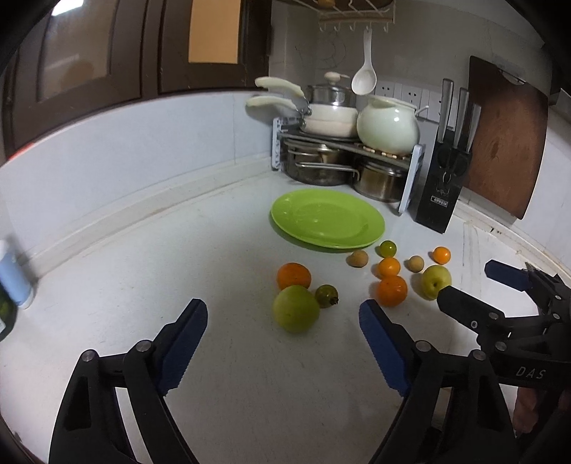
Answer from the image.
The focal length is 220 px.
Depth check: which is nearer the camera, point (357,329) or point (105,270)? Answer: point (357,329)
hey which is further back, point (341,226) or point (239,328) Answer: point (341,226)
Given point (273,355) and point (343,217), return the one closer to the camera. Answer: point (273,355)
How distant is point (357,329) from point (339,329)? Report lengths in cm. A rough figure will do. Digits only. Answer: 2
How far off is point (339,329) from whoever took this picture? Report lengths in cm. A rough figure will do. Digits only. Answer: 23
How far apart, point to point, are point (341,226) and point (105,270)? Report lengths in cm. A rough figure will do. Digits only. Answer: 44
How far do you reckon point (343,217) is from point (239,328)? Report lengths in cm. A rough figure will do. Digits only. Answer: 30
